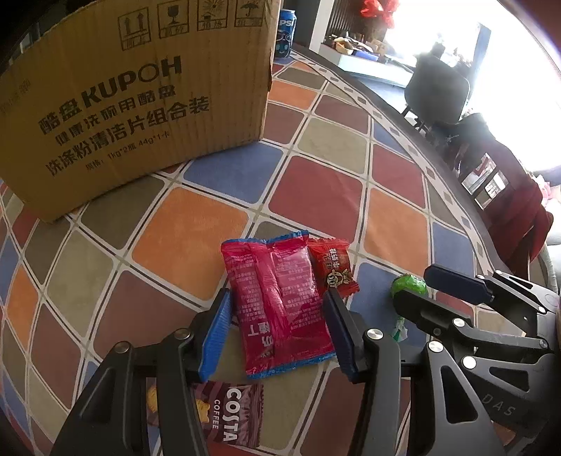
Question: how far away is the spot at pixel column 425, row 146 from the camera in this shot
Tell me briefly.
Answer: About 233 mm from the camera.

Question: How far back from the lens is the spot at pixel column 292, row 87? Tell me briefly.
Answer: Its depth is about 245 mm.

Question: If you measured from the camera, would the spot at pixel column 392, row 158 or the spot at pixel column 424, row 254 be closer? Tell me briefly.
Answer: The spot at pixel column 424, row 254 is closest.

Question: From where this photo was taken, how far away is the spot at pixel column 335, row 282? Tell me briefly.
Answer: Roughly 124 mm.

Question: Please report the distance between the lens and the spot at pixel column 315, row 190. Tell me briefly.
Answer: About 167 mm from the camera.

